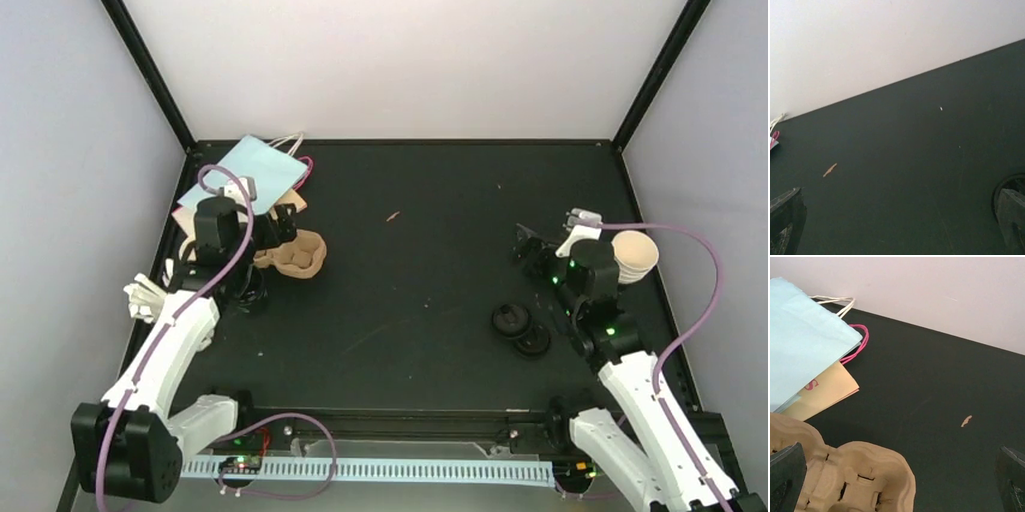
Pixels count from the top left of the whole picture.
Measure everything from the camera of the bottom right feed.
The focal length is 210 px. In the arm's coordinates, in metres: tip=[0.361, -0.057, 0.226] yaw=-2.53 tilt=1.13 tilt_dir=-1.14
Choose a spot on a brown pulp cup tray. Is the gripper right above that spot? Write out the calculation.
Brown pulp cup tray: at (843, 477)
Where the gripper would land: (842, 508)
Gap right in the image: about -0.006 m
Gap up in the image: about 0.031 m
Image right, in the arm's axes = (cos(yaw), sin(yaw)) = (cos(-2.53), sin(-2.53)) = (-0.819, -0.574)
Image up, in the arm's axes = (-sin(yaw), cos(yaw)) = (0.574, -0.819)
Move = gap right * image right + gap up * image up = -0.006 * (-0.819, -0.574) + 0.031 * (0.574, -0.819) = (0.023, -0.022) m
Goal = tip + move = (0.361, -0.057) + (0.023, -0.022) = (0.384, -0.079) m
Distance to move = sqrt(0.023^2 + (-0.022)^2) = 0.032 m
Lined up (within 0.02 m)? 0.032 >= 0.02, so no
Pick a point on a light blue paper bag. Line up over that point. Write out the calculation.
Light blue paper bag: at (776, 358)
Where the gripper would land: (842, 508)
Gap right in the image: about -0.131 m
Gap up in the image: about 0.189 m
Image right, in the arm's axes = (cos(yaw), sin(yaw)) = (cos(-2.53), sin(-2.53)) = (-0.819, -0.574)
Image up, in the arm's axes = (-sin(yaw), cos(yaw)) = (0.574, -0.819)
Move = gap right * image right + gap up * image up = -0.131 * (-0.819, -0.574) + 0.189 * (0.574, -0.819) = (0.216, -0.080) m
Goal = tip + move = (0.361, -0.057) + (0.216, -0.080) = (0.577, -0.137) m
Distance to move = sqrt(0.216^2 + (-0.080)^2) = 0.230 m
Lined up to begin with (within 0.02 m)? 0.230 >= 0.02, so no
